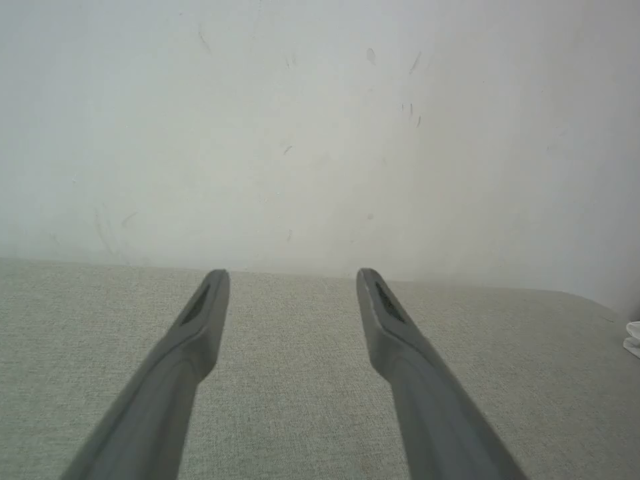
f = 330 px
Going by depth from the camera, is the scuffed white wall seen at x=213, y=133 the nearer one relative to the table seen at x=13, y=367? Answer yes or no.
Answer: no
